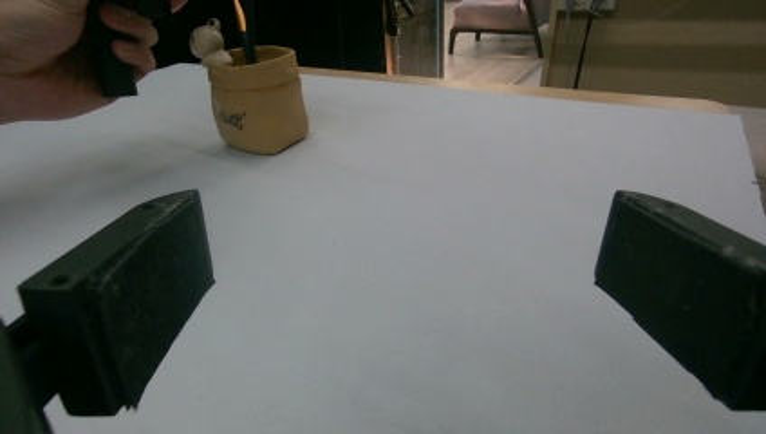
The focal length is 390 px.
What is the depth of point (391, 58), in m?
1.69
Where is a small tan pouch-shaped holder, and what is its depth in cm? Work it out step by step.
Pixel: (259, 109)
Edge pixels: (214, 109), (301, 92)
Size in the image = √((301 − 214)² + (109 − 92)²) = 89 px
Actual size ≈ 7.5 cm
Depth = focal length × actual size / size in the image = 390 × 7.5 / 89 = 32.9 cm
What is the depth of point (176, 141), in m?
0.39
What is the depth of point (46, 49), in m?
0.26
